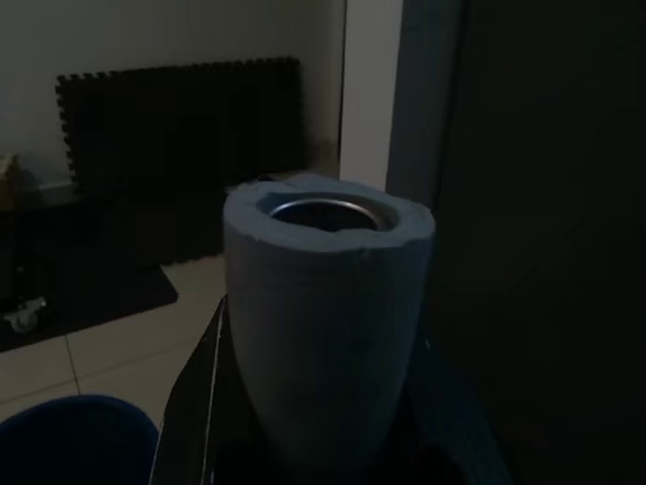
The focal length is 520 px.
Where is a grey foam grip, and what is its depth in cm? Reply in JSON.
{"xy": [324, 302], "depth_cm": 5.7}
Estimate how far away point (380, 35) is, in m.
0.778
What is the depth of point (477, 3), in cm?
74.2
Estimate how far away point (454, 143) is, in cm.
81.4
